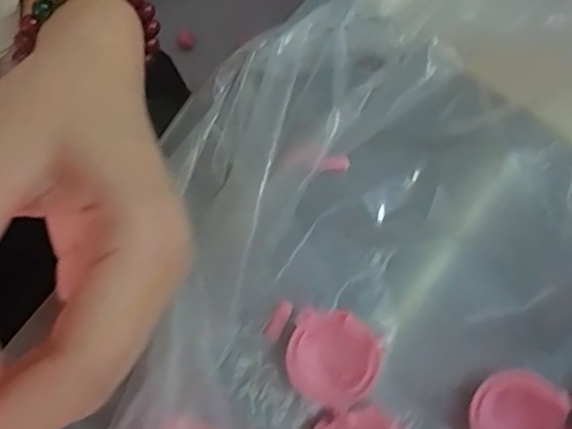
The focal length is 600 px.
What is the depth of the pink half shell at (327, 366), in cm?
19.7
